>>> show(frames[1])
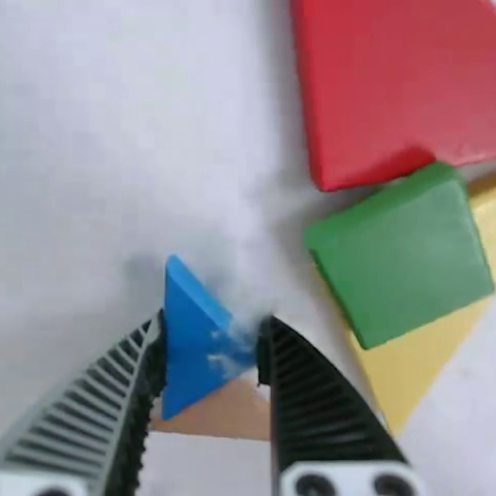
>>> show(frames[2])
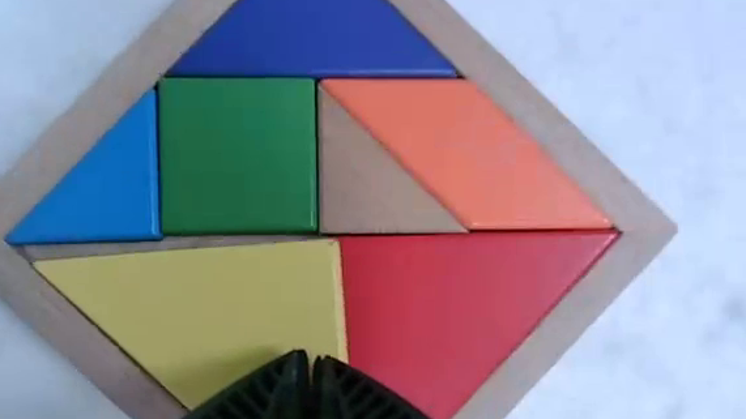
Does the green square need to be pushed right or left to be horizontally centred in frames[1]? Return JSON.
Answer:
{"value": "left"}
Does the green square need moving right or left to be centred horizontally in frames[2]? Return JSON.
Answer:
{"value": "right"}
